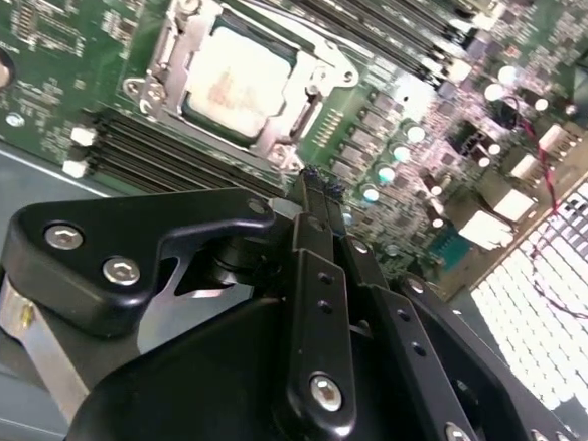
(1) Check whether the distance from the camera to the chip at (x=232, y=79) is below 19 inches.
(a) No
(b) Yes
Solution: b
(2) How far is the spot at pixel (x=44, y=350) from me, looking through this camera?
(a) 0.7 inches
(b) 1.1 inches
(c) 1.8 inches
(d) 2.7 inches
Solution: d
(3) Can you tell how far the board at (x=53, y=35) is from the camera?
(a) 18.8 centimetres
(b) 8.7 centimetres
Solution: a
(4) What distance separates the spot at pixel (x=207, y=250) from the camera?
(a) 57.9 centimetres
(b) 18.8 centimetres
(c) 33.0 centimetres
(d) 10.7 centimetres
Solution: d
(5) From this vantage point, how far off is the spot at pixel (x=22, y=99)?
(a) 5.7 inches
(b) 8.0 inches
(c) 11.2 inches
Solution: b
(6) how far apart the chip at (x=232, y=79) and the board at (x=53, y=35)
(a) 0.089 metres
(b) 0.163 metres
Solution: a
